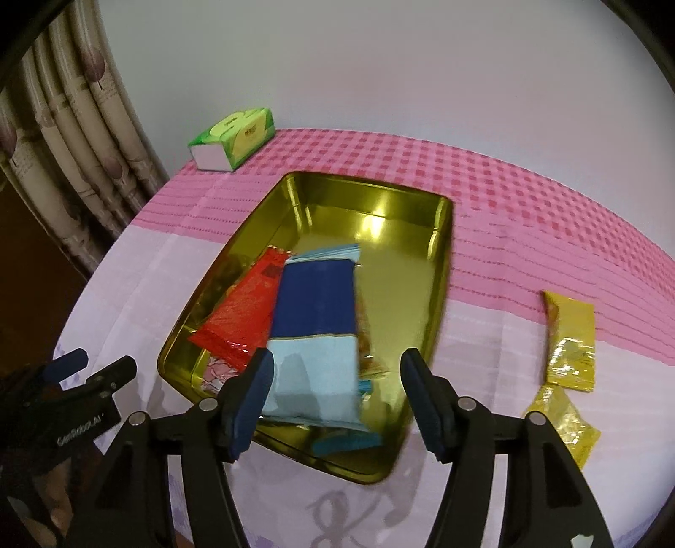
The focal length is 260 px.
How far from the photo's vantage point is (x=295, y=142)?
0.396 meters

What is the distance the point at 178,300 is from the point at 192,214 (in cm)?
14.4

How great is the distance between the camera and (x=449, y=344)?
19.1cm

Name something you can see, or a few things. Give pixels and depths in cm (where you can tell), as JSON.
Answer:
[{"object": "gold metal tray", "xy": [439, 261]}, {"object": "red packet", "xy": [241, 316], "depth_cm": 17.0}, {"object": "green tissue box", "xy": [232, 137], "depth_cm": 33.0}]

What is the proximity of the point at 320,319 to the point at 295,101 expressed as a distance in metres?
0.429

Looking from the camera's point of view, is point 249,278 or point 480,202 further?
point 480,202

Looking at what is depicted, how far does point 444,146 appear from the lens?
35.6 cm

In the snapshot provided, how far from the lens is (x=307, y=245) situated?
257mm

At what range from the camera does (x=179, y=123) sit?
19.28 inches

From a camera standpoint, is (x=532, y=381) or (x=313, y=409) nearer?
(x=313, y=409)

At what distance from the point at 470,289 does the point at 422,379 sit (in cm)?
16.1

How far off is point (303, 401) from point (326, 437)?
0.140 ft

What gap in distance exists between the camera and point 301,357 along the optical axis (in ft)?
0.448

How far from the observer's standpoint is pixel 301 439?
0.144m

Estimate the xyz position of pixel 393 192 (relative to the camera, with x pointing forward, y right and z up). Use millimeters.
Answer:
(233, 54, 88)

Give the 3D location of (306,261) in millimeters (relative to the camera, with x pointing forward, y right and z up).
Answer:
(181, -21, 17)

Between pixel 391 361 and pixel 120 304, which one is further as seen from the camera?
pixel 120 304

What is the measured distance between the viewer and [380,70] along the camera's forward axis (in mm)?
295
